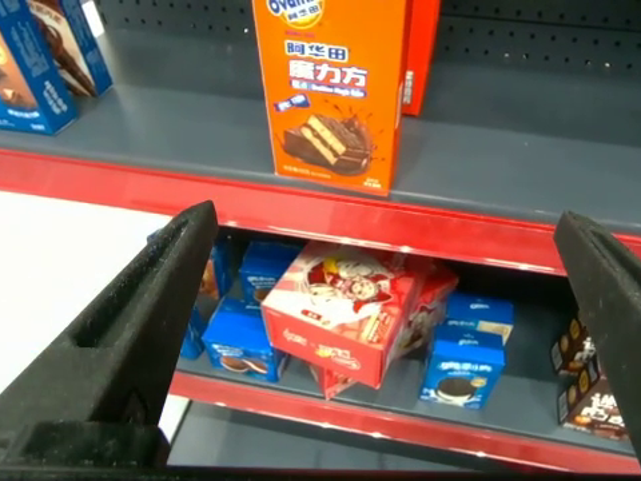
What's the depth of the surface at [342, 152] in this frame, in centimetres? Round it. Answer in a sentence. The camera sees the surface at [342, 152] at a depth of 34 centimetres.
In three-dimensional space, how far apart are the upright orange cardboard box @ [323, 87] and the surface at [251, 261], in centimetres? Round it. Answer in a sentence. The estimated distance from the surface at [251, 261] to the upright orange cardboard box @ [323, 87] is 49 centimetres.
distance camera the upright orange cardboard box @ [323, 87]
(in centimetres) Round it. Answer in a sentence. The upright orange cardboard box @ [323, 87] sits 30 centimetres from the camera.
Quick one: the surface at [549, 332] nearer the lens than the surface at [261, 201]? no
